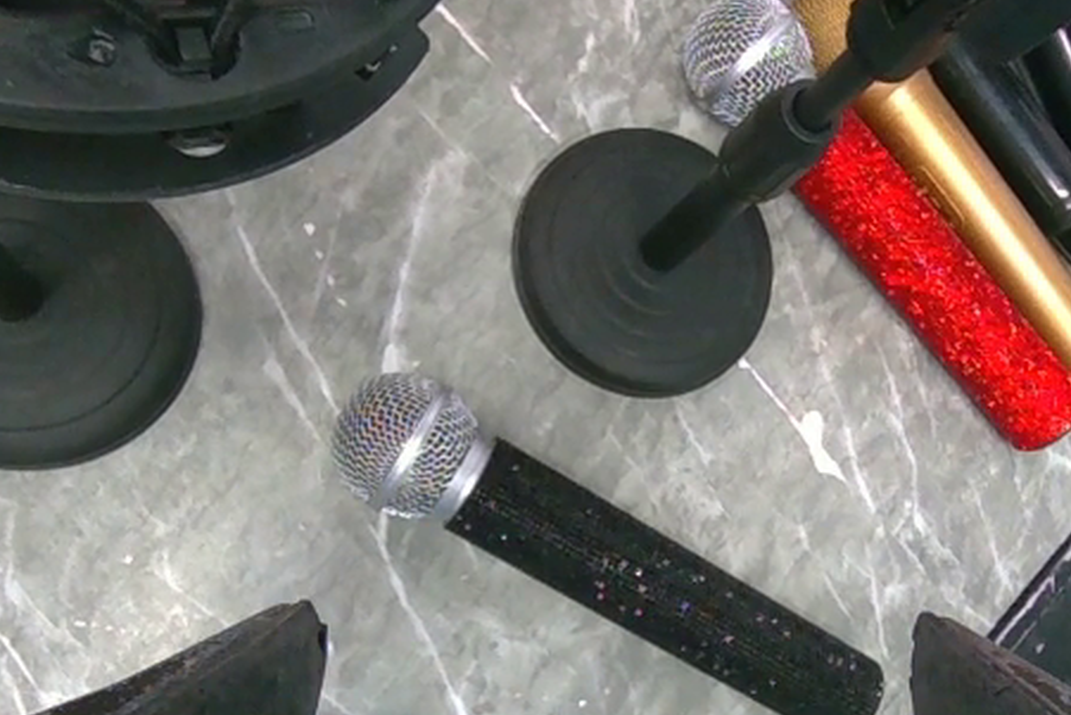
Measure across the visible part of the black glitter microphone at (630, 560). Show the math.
Physical size ~ 23.4 cm
Endpoints: (343, 412), (878, 689)
Size in the image = sqrt((878 - 343)**2 + (689 - 412)**2) = 602 px
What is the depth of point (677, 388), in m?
0.422
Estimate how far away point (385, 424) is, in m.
0.344
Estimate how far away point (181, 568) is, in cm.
36.4
